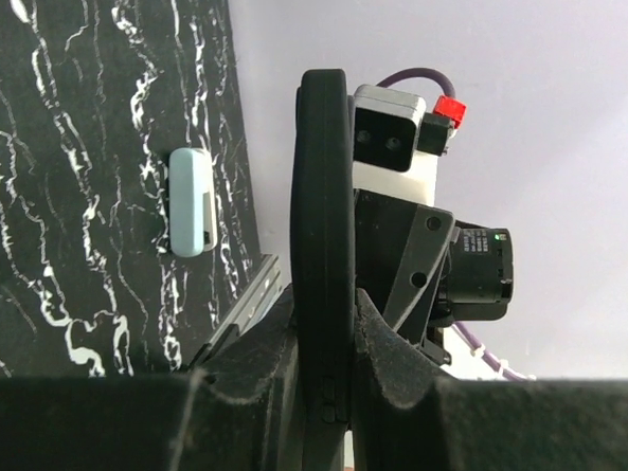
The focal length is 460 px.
Input: How far off is the spot at x=35, y=114 from whoever took this picture?
A. 73.6 cm
B. 29.5 cm
C. 46.6 cm
Output: B
Input: How far is the spot at x=173, y=29 away from the spot at x=327, y=18?
A. 22.6 cm
B. 31.9 cm
Output: A
Input: What distance separates the spot at x=192, y=38 from the camera?
A. 28.0 cm
B. 49.3 cm
Output: B
